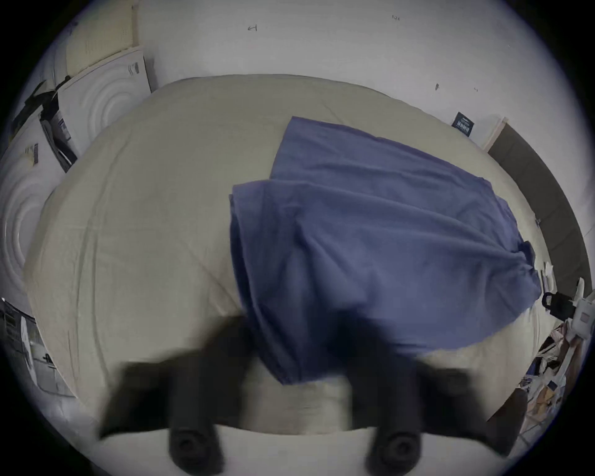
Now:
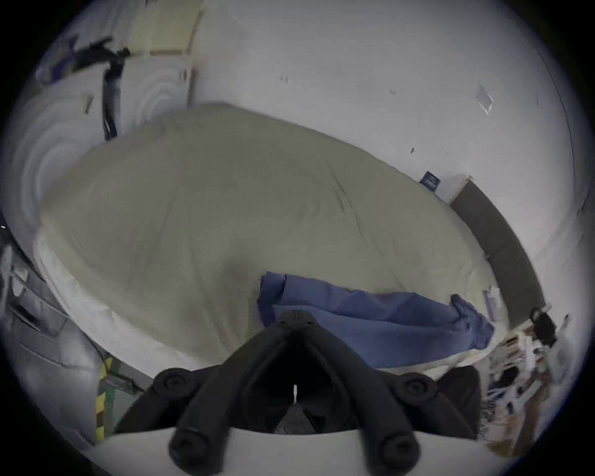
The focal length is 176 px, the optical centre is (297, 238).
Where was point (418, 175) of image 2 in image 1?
[449, 117]
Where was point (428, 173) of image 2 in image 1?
[459, 114]
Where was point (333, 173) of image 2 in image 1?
[336, 118]
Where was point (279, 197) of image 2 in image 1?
[215, 192]
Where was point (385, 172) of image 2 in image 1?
[412, 114]
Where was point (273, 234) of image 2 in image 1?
[189, 301]
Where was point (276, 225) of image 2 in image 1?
[196, 274]
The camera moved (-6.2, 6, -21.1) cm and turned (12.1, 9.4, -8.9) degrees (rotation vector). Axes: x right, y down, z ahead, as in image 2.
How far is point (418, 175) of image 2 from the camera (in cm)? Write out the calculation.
Same point in image 1: (449, 117)
Lens distortion: too large to triangulate
Estimated depth: about 110.2 cm
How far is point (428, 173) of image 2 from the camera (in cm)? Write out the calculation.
Same point in image 1: (459, 114)
Lens distortion: too large to triangulate
Estimated depth: about 107.0 cm
